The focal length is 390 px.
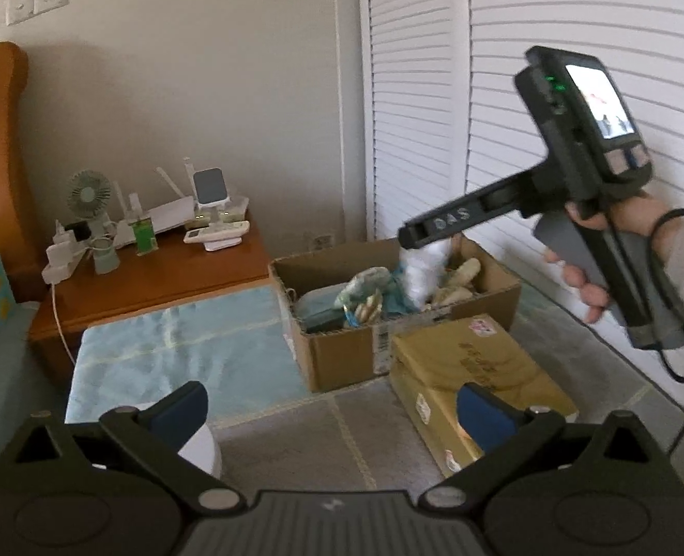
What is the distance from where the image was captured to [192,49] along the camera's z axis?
751 mm

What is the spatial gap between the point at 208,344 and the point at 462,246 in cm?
31.0

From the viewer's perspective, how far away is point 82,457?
6.0 centimetres

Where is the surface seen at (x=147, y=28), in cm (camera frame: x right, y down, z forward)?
(-45.2, -59.6, 68.1)

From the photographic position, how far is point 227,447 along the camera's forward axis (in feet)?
0.92

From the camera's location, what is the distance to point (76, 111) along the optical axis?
2.289 feet

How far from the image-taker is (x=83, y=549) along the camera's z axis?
37mm

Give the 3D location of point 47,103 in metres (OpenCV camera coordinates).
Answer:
(-0.701, -0.430, 0.652)

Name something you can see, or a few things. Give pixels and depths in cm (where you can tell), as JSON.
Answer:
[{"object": "white cloth", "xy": [420, 278], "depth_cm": 38.5}, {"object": "white-lidded jar", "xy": [202, 451], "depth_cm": 20.3}, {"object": "brown cardboard box", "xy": [337, 356], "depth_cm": 31.1}, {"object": "yellow carton", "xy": [476, 376]}]

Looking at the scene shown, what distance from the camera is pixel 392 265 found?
44.4cm

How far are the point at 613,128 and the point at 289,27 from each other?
0.88 m

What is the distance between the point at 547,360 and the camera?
0.34 metres

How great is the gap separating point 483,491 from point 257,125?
3.170 ft

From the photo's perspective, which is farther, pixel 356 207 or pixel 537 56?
pixel 356 207

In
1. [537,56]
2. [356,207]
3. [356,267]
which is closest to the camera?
[537,56]

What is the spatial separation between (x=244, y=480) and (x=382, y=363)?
15.5cm

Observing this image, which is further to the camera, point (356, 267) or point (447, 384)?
point (356, 267)

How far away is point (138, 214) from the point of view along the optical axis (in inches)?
27.67
